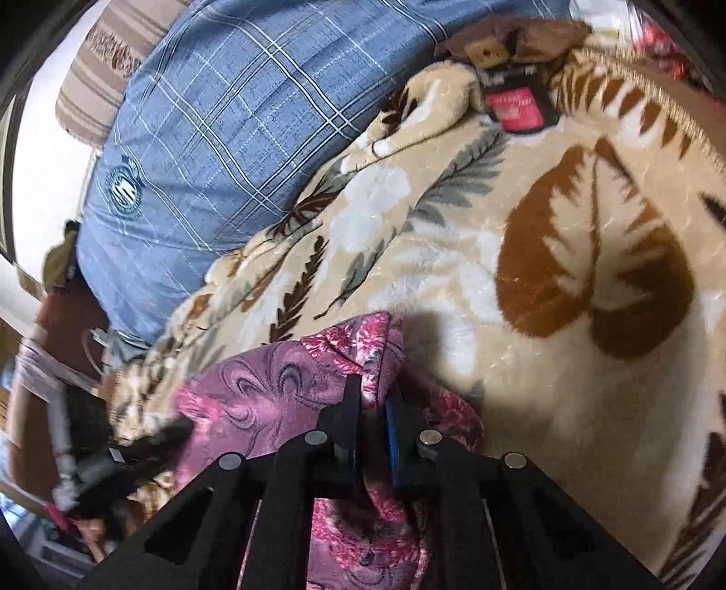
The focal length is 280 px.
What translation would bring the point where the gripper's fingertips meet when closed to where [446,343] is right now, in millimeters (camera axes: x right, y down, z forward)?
(37, -20, 4)

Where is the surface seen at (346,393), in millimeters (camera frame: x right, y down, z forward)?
(-8, 31, 101)

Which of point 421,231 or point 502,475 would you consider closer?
point 502,475

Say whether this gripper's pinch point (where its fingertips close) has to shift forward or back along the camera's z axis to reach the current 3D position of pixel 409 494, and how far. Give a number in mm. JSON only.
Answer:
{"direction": "back", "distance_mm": 66}

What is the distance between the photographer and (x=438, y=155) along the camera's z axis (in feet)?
0.703

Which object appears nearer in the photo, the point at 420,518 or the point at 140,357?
the point at 420,518

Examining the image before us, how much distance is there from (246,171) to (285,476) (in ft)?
1.288

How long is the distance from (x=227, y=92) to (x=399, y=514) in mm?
463

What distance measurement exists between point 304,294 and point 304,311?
2.1 cm

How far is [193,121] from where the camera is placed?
28.5 centimetres

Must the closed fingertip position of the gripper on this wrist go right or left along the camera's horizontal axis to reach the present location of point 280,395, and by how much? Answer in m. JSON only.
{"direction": "left", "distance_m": 0.049}

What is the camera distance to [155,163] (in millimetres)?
324

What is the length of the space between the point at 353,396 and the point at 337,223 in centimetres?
20.8

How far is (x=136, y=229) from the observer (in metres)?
0.404

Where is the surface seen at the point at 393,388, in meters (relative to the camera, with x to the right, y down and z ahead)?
(0.010, 0.030, 0.104)

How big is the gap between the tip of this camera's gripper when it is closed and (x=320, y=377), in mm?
25

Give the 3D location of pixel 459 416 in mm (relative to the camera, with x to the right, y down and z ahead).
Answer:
(37, 43, 103)

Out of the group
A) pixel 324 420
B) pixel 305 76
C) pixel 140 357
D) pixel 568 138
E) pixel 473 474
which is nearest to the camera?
pixel 473 474

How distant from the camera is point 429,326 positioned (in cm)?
14.1

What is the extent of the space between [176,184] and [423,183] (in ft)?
1.331

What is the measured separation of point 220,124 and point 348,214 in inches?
10.18

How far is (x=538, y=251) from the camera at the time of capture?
0.373ft

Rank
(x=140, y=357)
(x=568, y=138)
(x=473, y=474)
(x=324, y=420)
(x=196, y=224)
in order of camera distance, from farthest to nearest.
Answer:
1. (x=140, y=357)
2. (x=196, y=224)
3. (x=568, y=138)
4. (x=324, y=420)
5. (x=473, y=474)

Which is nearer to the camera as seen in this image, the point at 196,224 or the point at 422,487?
the point at 422,487

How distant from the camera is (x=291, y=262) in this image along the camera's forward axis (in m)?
0.298

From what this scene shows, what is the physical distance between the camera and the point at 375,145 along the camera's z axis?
0.260m

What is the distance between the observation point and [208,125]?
0.955ft
